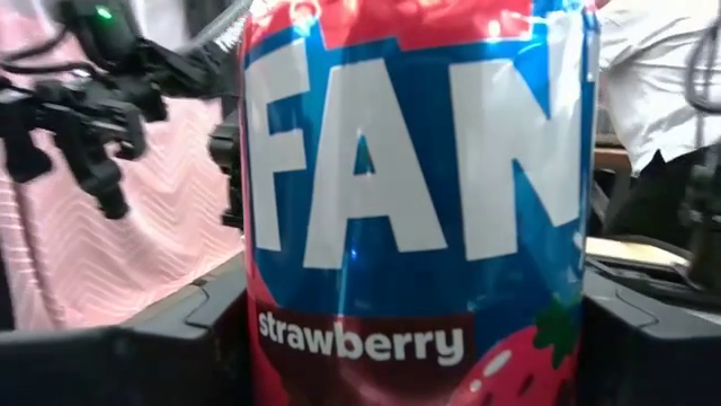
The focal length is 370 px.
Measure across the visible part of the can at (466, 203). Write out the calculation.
True size ≈ 6.2 cm
Opposite edges: (245, 203), (587, 203)
Size in pixels = 587 - 245 = 342 px
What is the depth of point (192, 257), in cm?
201.7
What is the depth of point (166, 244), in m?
1.87
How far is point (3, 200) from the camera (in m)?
1.28
